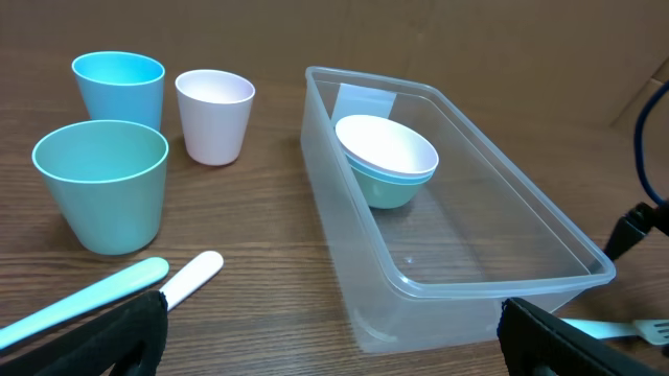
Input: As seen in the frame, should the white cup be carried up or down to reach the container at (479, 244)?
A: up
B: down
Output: B
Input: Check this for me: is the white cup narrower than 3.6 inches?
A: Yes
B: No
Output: A
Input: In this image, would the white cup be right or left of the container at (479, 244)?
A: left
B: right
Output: A
